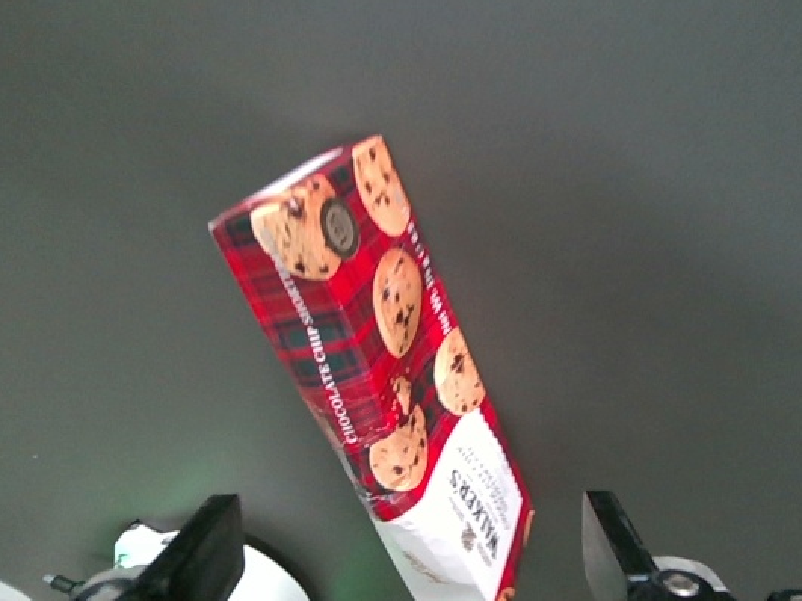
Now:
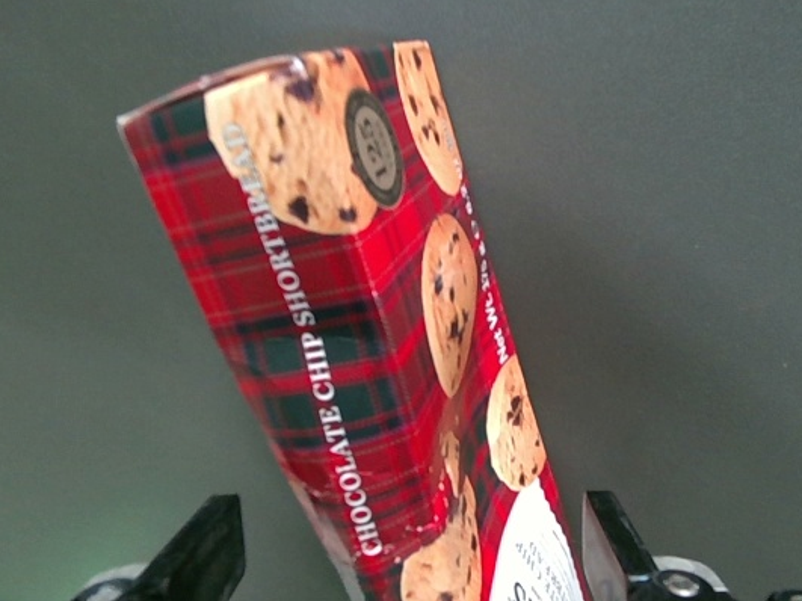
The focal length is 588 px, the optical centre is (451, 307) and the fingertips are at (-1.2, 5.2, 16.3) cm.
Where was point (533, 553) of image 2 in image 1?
[471, 454]
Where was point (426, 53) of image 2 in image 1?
[380, 145]
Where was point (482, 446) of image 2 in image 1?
[431, 386]
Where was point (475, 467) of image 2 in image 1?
[425, 399]
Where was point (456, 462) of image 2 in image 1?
[407, 395]
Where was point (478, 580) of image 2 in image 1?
[424, 464]
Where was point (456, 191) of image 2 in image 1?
[403, 230]
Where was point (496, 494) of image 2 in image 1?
[442, 416]
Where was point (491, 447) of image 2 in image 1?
[438, 387]
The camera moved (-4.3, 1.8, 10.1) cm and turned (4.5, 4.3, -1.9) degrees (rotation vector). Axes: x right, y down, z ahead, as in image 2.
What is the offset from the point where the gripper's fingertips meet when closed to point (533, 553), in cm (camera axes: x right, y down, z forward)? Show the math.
In image 1: (471, 454)
Lens distortion: small
Corrected for the turn = (471, 454) rotated by (-4.5, -4.3, 1.9) degrees = (421, 504)
Parallax in x = 421 - 533 = -112 px
Pixels from centre = 421 - 451 = -30 px
Depth = (focal length * move right - pixels from centre * move ahead) / parallax = (588 * (-4.3) - (-30) * 10.1) / (-112) = (-2528.4 - (-303)) / (-112) = -2225.4 / (-112) = 19.9 cm
Right of the camera = (x - centre x) * depth / focal length = (533 - 451) * 19.9 / 588 = 2.8 cm
Down from the camera = (y - centre y) * depth / focal length = (553 - 307) * 19.9 / 588 = 8.3 cm
From the fingertips = (right, down, depth) - fingertips = (2.8, 8.3, 19.9) - (-1.2, 5.2, 16.3) = (4.0, 3.1, 3.6) cm
Between the fingers? no
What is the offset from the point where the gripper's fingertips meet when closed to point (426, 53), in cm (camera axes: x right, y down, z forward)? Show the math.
In image 1: (380, 145)
Lens distortion: small
Corrected for the turn = (380, 145) rotated by (-4.5, -4.3, 1.9) degrees = (341, 189)
Parallax in y = 189 - 53 = 136 px
Pixels from centre = 189 - 307 = -118 px
Depth = (focal length * move down - pixels from centre * move ahead) / parallax = (588 * 1.8 - (-118) * 10.1) / 136 = (1058.4 - (-1191.8)) / 136 = 2250.2 / 136 = 16.5 cm
Right of the camera = (x - centre x) * depth / focal length = (426 - 451) * 16.5 / 588 = -0.7 cm
Down from the camera = (y - centre y) * depth / focal length = (53 - 307) * 16.5 / 588 = -7.1 cm
From the fingertips = (right, down, depth) - fingertips = (-0.7, -7.1, 16.5) - (-1.2, 5.2, 16.3) = (0.5, -12.3, 0.2) cm
Between the fingers? no
